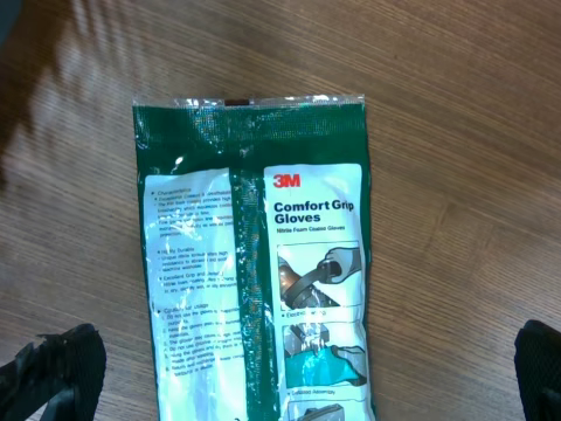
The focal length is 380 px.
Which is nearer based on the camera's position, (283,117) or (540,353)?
(540,353)

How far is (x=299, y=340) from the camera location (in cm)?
22.5

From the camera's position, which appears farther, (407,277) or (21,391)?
(407,277)

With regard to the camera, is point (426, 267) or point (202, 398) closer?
point (202, 398)

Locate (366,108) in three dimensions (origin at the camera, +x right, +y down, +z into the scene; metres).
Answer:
(0.058, -0.069, 0.250)

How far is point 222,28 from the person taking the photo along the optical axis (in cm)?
24.9

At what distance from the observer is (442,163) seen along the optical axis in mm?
250

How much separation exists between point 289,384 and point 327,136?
153 mm

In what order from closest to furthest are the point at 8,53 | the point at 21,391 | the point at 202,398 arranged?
1. the point at 21,391
2. the point at 202,398
3. the point at 8,53

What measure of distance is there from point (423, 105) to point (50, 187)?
242mm

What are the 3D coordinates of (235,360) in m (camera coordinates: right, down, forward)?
(-0.026, 0.088, 0.225)

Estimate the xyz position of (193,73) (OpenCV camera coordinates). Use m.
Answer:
(-0.054, -0.087, 0.247)

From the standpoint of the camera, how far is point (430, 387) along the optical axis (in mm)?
242

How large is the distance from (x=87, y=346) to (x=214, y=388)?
14.9cm

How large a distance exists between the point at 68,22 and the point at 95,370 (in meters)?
0.23

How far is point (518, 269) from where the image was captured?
0.815 ft

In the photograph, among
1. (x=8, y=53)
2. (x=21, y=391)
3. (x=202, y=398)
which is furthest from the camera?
(x=8, y=53)

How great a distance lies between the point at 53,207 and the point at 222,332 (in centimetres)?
12.5

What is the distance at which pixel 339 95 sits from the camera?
0.25 m

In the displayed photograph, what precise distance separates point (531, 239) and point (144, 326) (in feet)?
0.86

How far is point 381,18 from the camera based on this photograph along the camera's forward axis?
0.25m

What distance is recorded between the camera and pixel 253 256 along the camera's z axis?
226 mm

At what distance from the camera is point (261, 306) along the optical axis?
0.739 ft
